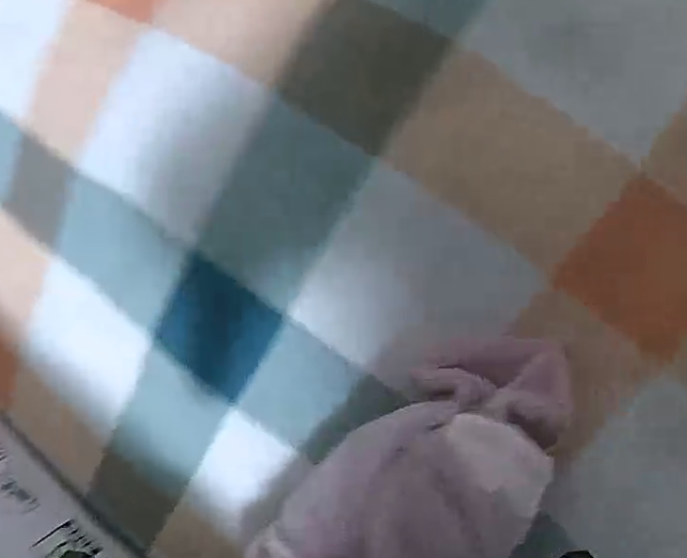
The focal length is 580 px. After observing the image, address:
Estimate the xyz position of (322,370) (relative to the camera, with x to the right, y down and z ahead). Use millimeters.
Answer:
(-4, 19, 119)

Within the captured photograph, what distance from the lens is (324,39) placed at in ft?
0.34

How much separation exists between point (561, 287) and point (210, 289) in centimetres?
7.2

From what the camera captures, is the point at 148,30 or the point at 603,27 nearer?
the point at 603,27

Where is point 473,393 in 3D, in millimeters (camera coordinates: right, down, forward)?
(25, 21, 105)

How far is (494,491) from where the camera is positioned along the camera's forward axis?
0.323 ft

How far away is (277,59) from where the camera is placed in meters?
0.11

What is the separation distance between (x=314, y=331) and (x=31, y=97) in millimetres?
98

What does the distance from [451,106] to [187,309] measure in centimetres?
7.1

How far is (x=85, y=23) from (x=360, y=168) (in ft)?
0.26

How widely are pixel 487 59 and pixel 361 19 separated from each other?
0.02 meters

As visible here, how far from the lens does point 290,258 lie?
0.12 meters

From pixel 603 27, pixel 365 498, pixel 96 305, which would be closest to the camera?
pixel 603 27

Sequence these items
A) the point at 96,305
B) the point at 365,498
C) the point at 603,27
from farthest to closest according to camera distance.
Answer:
1. the point at 96,305
2. the point at 365,498
3. the point at 603,27

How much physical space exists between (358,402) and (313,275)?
28 millimetres

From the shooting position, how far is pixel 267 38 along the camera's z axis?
107mm

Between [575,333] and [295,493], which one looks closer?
[575,333]

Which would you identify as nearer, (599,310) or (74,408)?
(599,310)

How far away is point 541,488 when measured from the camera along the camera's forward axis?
98mm

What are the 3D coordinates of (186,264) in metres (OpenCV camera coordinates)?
(-0.034, -0.004, 0.125)

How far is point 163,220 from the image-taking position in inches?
4.91

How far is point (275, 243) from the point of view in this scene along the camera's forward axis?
4.59 inches

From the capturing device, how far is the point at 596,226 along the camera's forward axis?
0.309ft
